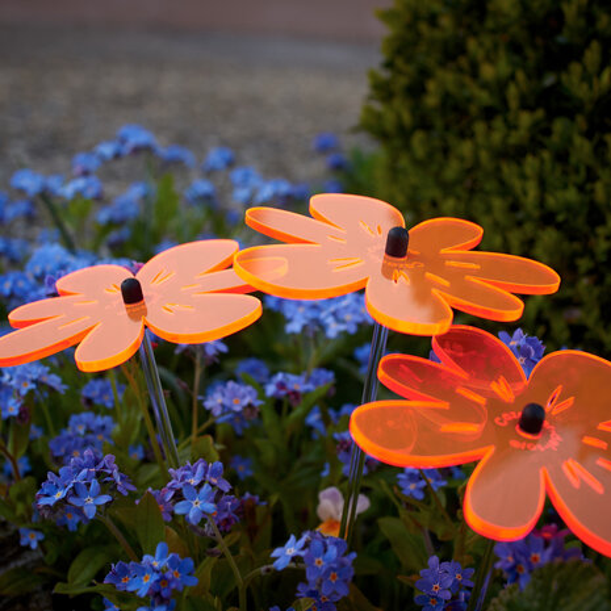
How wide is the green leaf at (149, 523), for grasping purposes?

approximately 0.016 m

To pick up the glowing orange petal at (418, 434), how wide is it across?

approximately 0.033 m

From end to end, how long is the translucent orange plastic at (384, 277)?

approximately 0.184 m

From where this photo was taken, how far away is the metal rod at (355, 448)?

approximately 0.588 m

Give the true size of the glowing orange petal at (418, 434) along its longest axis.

approximately 0.071 m

